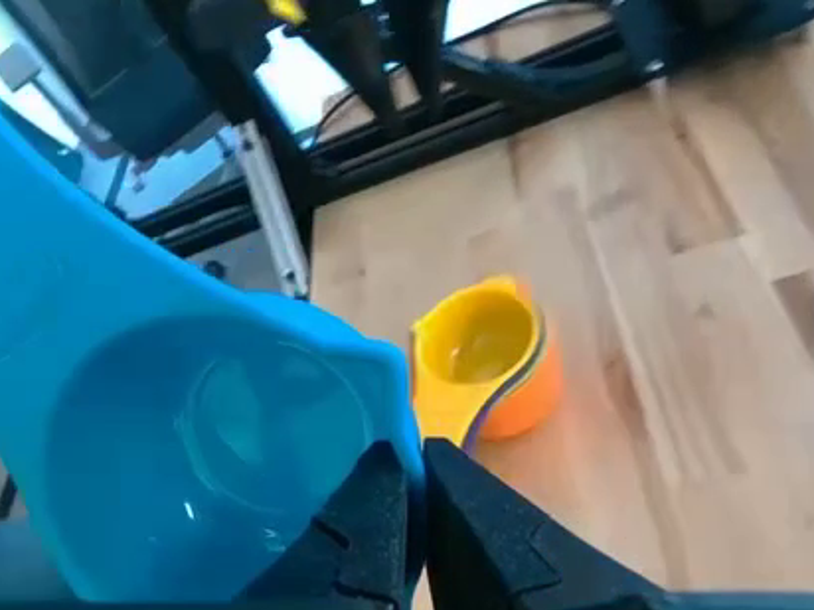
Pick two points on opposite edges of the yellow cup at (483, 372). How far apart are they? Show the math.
Real size ≈ 9.1 cm
Endpoints: (460, 290), (502, 436)
Apparent size = sqrt((502 - 460)^2 + (436 - 290)^2) = 152 px
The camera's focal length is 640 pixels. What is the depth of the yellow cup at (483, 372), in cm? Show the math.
Distance from the camera = focal length * real size / apparent size = 640 * 9.1 / 152 = 38.3 cm
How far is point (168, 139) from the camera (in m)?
1.75
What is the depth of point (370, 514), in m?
0.08
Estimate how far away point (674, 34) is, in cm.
49.1
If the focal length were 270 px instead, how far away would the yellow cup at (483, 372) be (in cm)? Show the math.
Distance from the camera = focal length * real size / apparent size = 270 * 9.1 / 152 = 16.2 cm
